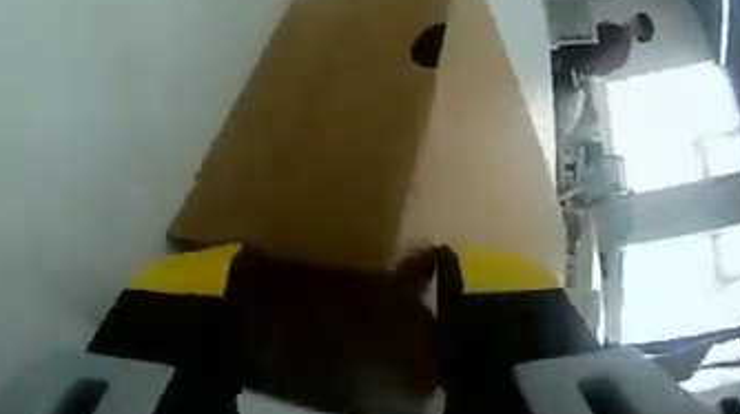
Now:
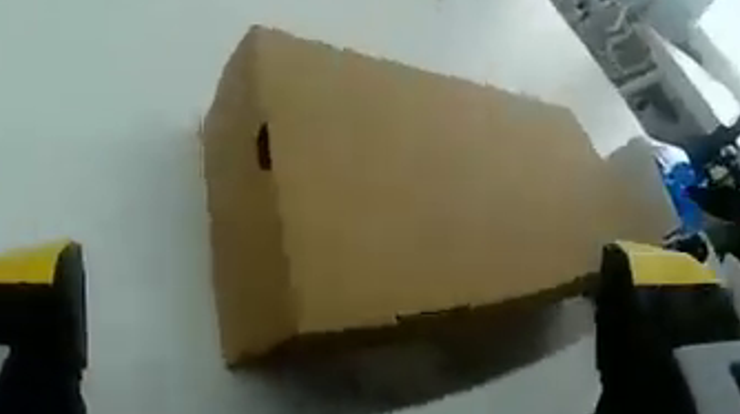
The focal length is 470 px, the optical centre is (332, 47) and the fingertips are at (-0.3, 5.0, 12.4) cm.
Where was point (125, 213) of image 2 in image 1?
[188, 29]
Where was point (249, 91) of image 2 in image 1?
out of view
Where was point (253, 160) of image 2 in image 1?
[402, 51]
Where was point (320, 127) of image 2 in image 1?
[467, 64]
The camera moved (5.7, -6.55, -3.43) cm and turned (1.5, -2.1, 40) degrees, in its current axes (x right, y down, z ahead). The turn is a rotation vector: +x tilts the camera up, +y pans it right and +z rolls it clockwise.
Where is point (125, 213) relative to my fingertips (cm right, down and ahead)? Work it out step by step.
Same point in image 1: (188, 29)
Lens distortion: too large to triangulate
Depth ≈ 22.4 cm
Right of the camera ≈ -11.2 cm
Down from the camera ≈ 9.0 cm
Offset = (right, down, depth) − fingertips = (-11.2, 9.0, 22.4) − (-0.3, 5.0, 12.4) = (-10.9, 4.0, 10.0) cm
Is that point where the fingertips would close? no
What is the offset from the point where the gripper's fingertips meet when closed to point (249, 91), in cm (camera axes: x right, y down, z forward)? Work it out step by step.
Same point in image 1: out of view, so can't triangulate
Depth ≈ 22.1 cm
Right of the camera = (x − centre x) × depth / focal length = (249 − 332) × 22.1 / 470 = -3.9 cm
Down from the camera = (y − centre y) × depth / focal length = (91 − 47) × 22.1 / 470 = 2.1 cm
Offset = (right, down, depth) − fingertips = (-3.9, 2.1, 22.1) − (-0.3, 5.0, 12.4) = (-3.6, -2.9, 9.7) cm
Is that point where the fingertips would close? no
